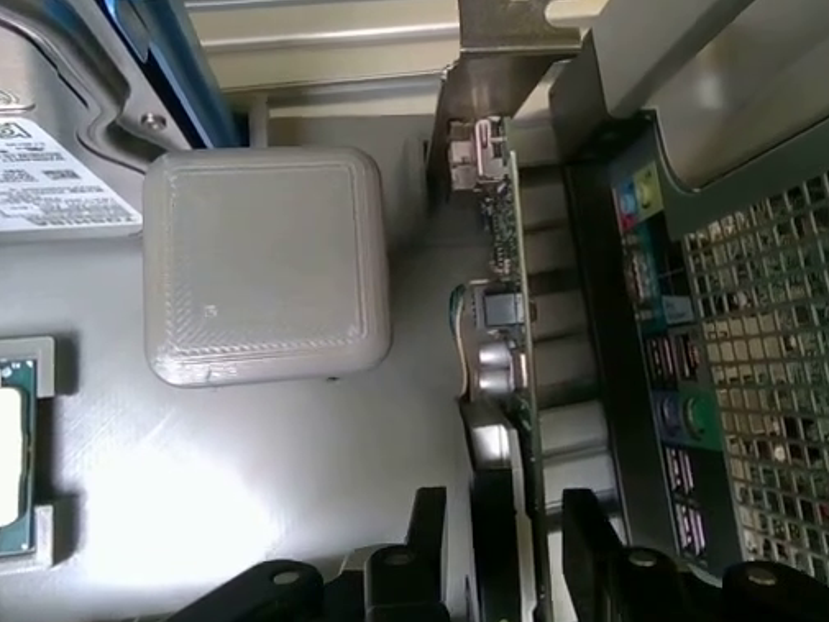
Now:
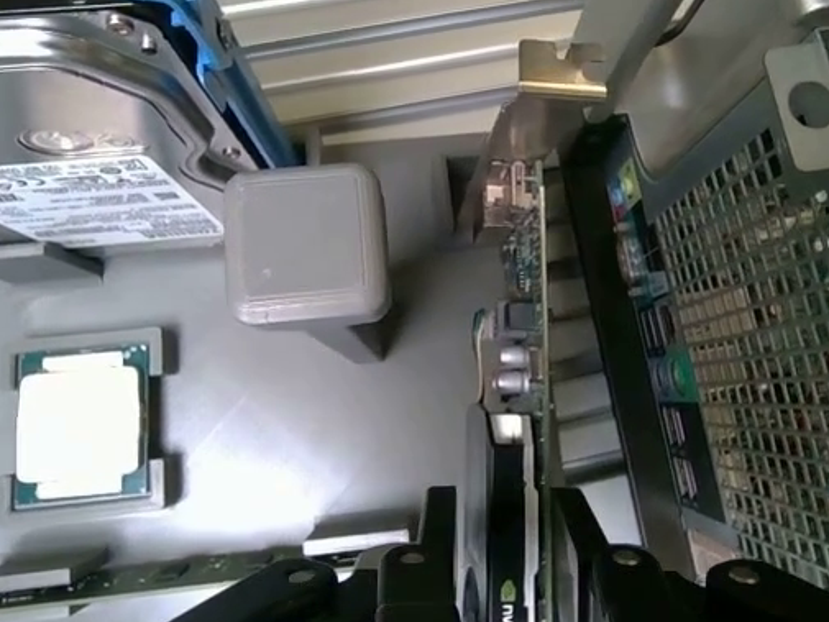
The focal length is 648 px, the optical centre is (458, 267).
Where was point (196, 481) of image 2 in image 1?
[96, 527]
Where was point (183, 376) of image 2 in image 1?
[82, 397]
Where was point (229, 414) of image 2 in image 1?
[142, 445]
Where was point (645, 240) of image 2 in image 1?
[664, 258]
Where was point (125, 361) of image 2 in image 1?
[4, 381]
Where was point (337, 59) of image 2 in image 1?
[293, 12]
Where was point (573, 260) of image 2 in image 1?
[569, 270]
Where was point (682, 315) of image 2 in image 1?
[710, 351]
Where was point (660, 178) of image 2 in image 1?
[696, 189]
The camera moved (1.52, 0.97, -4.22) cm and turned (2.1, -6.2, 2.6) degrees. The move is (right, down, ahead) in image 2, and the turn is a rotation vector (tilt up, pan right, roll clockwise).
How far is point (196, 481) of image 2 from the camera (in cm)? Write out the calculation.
Match in image 1: (96, 527)
Lens distortion: small
With the camera's turn undone = (96, 527) rotated by (-2.1, 6.2, -2.6) degrees = (190, 555)
Disparity in y = 555 - 481 = 74 px
Pixels from centre = 555 - 267 = 288 px
Depth = (focal length × move down - pixels from centre × move ahead) / disparity = (648 × 0.97 - 288 × (-4.22)) / 74 = (628.56 - (-1215.36)) / 74 = 1843.92 / 74 = 24.9 cm
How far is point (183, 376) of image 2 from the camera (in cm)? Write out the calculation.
Match in image 1: (82, 397)
Lens distortion: small
With the camera's turn undone = (82, 397) rotated by (-2.1, 6.2, -2.6) degrees = (174, 429)
Disparity in y = 429 - 376 = 53 px
Pixels from centre = 429 - 267 = 162 px
Depth = (focal length × move down - pixels from centre × move ahead) / disparity = (648 × 0.97 - 162 × (-4.22)) / 53 = (628.56 - (-683.64)) / 53 = 1312.2 / 53 = 24.8 cm
